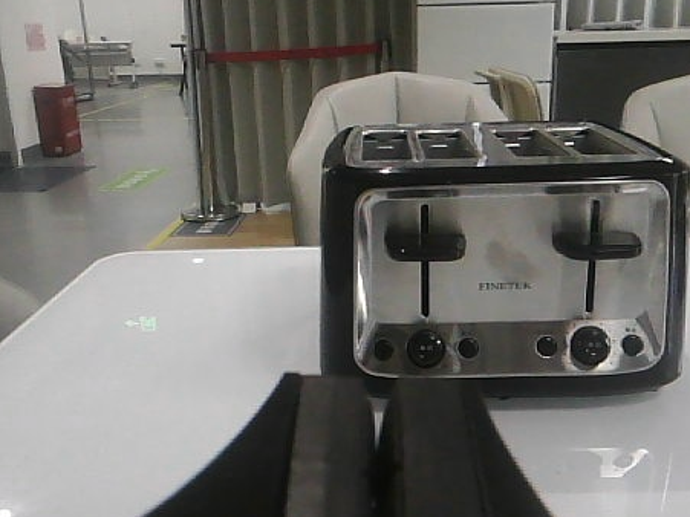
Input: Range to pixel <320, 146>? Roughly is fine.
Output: About 148 cm
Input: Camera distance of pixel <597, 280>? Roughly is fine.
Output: About 51 cm
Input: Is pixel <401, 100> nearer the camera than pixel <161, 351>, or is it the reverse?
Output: Pixel <161, 351>
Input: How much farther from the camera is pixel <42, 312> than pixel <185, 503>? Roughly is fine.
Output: About 68 cm
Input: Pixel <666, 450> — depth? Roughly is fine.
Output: About 47 cm
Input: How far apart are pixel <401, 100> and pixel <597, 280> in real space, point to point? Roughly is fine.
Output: About 112 cm
